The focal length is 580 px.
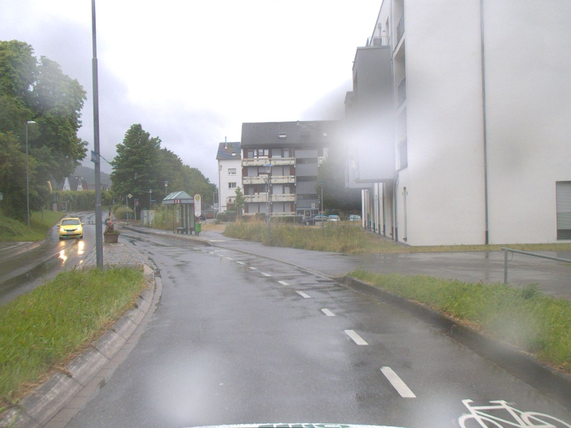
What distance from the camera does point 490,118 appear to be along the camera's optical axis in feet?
83.0

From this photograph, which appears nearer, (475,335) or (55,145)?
(475,335)

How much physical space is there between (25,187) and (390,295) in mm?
40481

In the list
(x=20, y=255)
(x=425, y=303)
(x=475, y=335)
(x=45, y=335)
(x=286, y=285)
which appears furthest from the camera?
(x=20, y=255)

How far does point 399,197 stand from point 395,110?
4.20 meters

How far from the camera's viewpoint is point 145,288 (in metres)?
10.8

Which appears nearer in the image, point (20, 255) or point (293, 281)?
point (293, 281)

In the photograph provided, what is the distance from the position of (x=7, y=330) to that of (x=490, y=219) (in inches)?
894

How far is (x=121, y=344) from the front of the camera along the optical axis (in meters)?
6.87

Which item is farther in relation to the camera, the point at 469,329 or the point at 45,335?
the point at 469,329

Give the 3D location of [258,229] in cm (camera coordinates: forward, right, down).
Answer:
(3561, -170, 89)

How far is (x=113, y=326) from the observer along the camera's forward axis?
24.0 feet

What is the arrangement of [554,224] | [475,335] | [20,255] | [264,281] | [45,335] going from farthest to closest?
[20,255] > [554,224] > [264,281] > [475,335] > [45,335]

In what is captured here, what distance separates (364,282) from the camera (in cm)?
1210

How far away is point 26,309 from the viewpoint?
7429mm

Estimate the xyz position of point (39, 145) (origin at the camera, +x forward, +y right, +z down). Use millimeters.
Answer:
(51791, -22327, -5935)

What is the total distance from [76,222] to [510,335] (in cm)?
4177

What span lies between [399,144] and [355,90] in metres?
7.18

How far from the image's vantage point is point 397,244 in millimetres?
26501

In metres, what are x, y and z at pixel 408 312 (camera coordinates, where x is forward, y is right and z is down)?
(9.40, 2.00, 1.53)

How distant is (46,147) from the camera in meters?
50.7

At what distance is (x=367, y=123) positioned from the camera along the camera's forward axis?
3089 cm

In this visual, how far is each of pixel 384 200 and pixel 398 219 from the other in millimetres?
5617
